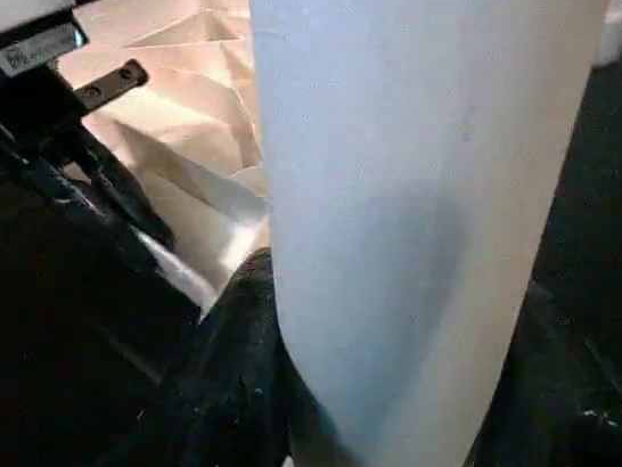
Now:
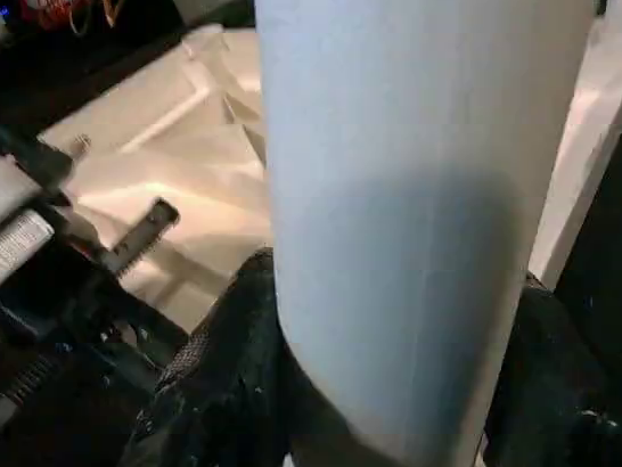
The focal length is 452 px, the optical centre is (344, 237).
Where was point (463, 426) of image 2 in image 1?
on the gripper
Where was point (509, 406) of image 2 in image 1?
on the gripper
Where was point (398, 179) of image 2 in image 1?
moved
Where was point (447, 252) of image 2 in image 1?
moved
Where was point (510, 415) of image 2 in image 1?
on the gripper
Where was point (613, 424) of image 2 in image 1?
on the gripper
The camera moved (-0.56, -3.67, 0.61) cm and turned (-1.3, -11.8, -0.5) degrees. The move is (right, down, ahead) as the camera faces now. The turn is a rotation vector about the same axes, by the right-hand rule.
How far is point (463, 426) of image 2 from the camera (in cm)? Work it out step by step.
In image 1: it moves with the camera, so can't triangulate
Depth by eye ≈ 7.0 cm
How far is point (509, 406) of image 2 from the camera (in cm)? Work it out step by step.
In image 1: it moves with the camera, so can't triangulate
Depth by eye ≈ 7.0 cm
